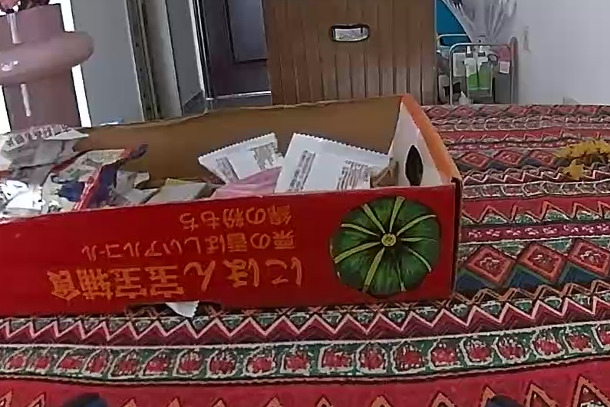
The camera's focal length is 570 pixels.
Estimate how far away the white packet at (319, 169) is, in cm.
33.9
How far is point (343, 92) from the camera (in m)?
1.243
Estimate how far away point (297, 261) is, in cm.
30.4
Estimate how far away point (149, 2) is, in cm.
352.6
